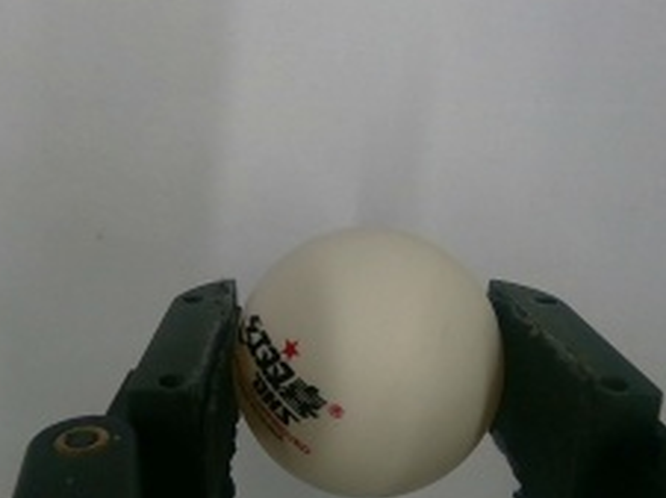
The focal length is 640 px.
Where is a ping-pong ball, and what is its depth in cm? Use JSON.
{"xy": [369, 340], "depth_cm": 6.7}
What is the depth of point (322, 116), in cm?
14.9
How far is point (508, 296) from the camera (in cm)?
9.3
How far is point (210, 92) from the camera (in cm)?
15.0
